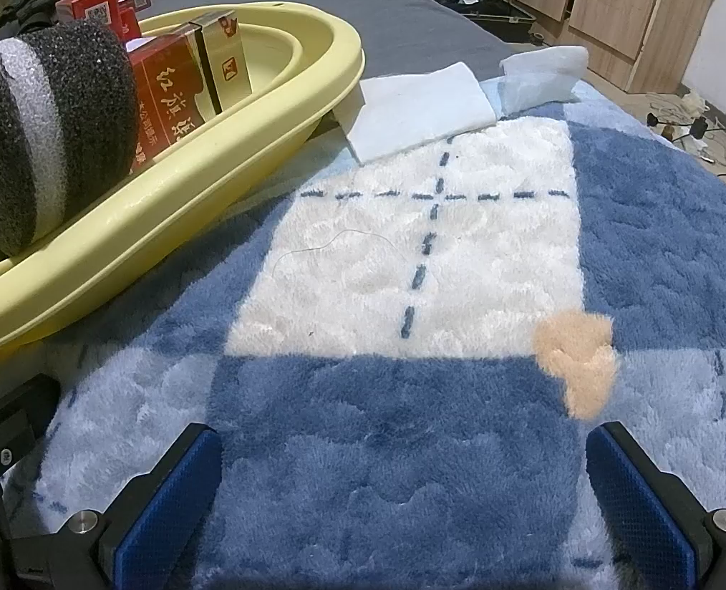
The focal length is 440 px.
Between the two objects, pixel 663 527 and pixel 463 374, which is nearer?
pixel 663 527

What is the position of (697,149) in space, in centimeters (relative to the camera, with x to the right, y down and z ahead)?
(123.7, -55.4, 127.0)

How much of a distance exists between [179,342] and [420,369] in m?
0.080

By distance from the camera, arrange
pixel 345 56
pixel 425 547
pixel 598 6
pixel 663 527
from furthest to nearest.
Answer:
pixel 598 6 > pixel 345 56 > pixel 425 547 > pixel 663 527

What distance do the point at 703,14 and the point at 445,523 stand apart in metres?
2.282

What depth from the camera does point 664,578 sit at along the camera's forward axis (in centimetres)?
5.9

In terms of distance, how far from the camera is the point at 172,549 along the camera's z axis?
0.263ft

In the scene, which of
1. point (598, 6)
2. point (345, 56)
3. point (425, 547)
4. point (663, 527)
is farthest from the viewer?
point (598, 6)

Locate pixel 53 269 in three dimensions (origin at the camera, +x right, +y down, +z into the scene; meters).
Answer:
(-0.098, -0.008, 0.116)

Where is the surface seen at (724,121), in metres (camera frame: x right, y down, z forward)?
(1.600, -0.795, 1.416)

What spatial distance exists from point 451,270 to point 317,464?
0.075 metres

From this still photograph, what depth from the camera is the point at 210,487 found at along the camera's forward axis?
10.5 cm

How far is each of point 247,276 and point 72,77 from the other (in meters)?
0.095

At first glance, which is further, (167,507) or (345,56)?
(345,56)

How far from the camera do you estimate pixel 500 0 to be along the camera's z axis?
164.6 centimetres

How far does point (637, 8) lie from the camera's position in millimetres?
1251

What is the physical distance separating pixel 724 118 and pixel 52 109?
2.268 m

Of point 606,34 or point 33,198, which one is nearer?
point 33,198

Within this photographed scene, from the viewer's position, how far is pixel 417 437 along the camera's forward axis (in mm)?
118

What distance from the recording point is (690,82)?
4.964 ft

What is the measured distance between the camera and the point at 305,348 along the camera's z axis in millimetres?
139

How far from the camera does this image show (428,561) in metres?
0.098

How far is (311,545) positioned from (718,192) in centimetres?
18.7
